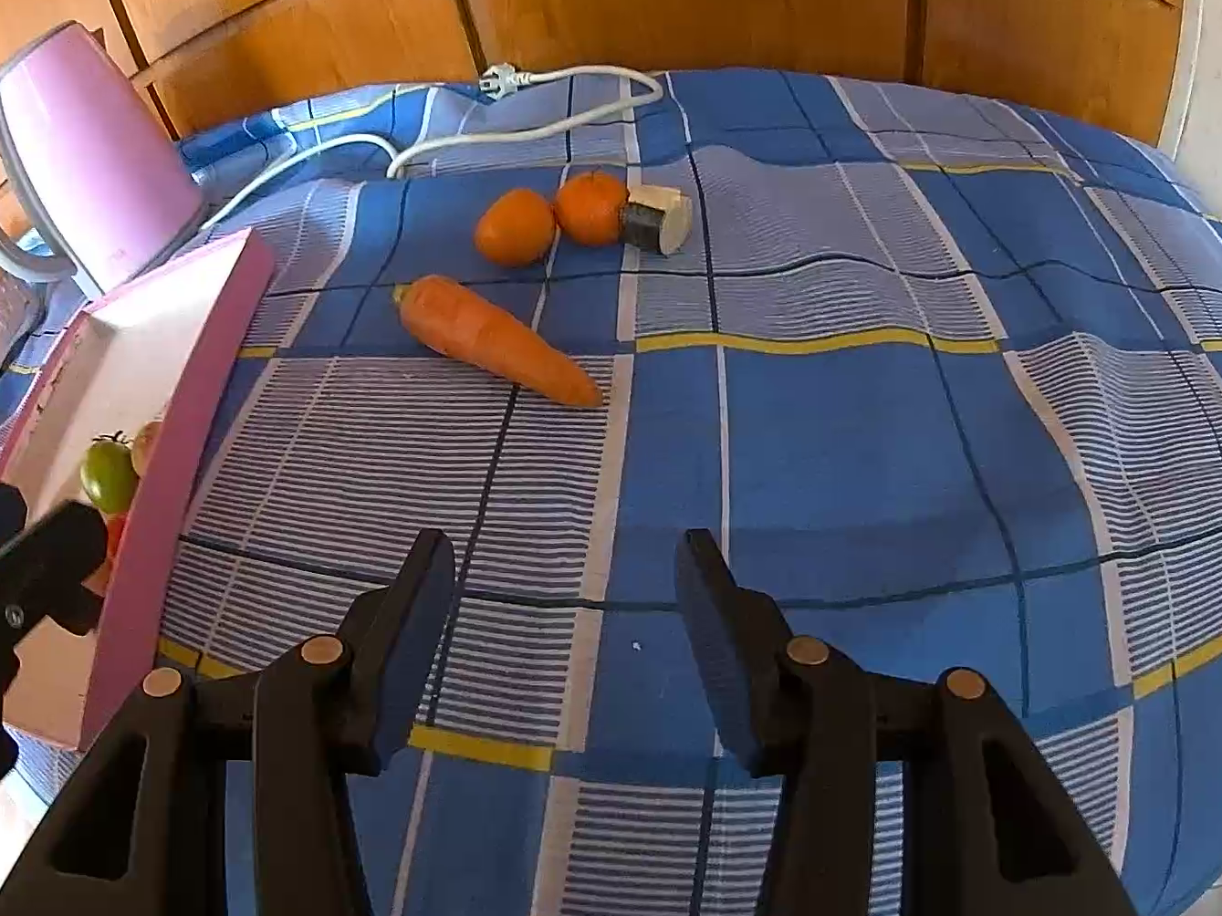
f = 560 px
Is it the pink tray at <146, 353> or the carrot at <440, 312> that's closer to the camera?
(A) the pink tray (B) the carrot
(B) the carrot
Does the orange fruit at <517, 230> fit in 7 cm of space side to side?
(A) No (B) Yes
(B) Yes
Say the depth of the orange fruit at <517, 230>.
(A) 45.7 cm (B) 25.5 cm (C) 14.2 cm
(B) 25.5 cm
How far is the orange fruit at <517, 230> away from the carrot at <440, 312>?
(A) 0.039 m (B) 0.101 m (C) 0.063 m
(C) 0.063 m
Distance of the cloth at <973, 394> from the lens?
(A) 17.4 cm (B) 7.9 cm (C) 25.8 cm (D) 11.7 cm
(A) 17.4 cm
